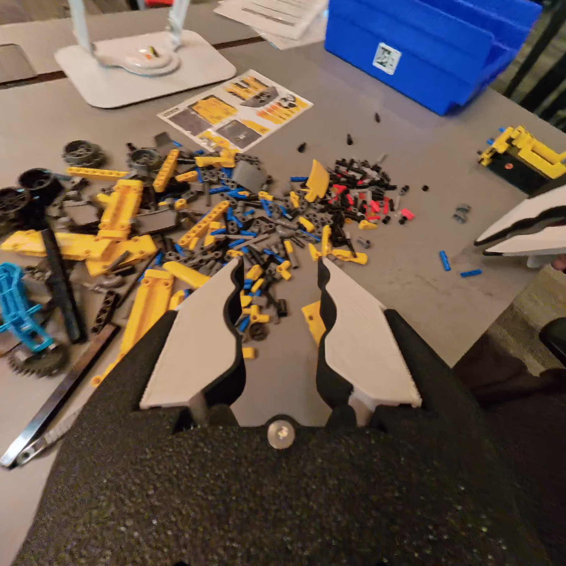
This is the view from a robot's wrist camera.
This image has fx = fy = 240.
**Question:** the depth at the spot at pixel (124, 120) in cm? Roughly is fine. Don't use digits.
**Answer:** thirty-one centimetres

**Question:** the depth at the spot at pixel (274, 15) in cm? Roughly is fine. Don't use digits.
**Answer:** fifty centimetres

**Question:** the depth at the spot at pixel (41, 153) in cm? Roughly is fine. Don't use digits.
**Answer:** twenty-seven centimetres

